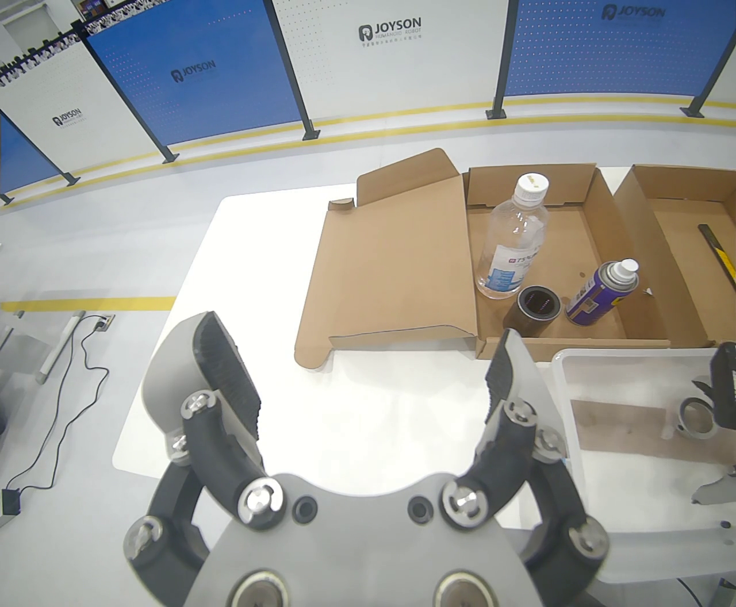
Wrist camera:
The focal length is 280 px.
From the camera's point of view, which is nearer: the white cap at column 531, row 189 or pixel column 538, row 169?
The white cap at column 531, row 189 is closest.
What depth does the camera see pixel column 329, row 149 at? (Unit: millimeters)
Close to 2142 mm.
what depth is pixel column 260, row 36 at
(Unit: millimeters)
The depth is 1750 mm.
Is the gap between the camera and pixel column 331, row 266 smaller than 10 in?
No.
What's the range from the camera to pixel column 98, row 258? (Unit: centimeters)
Estimated at 198.6 cm.
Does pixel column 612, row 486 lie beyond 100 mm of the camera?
Yes.
